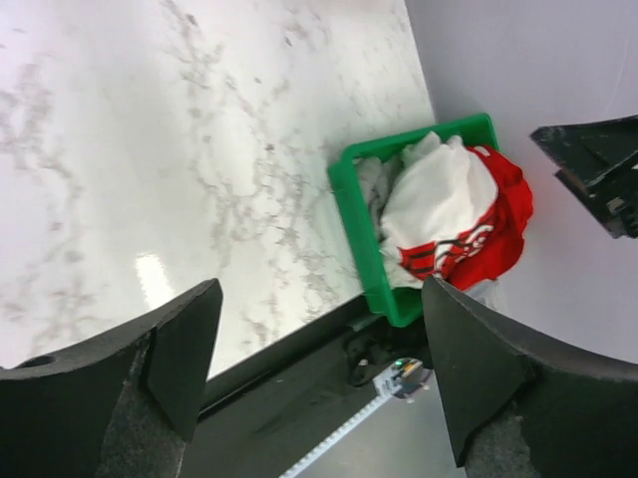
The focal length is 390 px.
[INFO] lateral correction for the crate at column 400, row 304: 10.9 centimeters right
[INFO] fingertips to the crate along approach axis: 20.3 centimeters
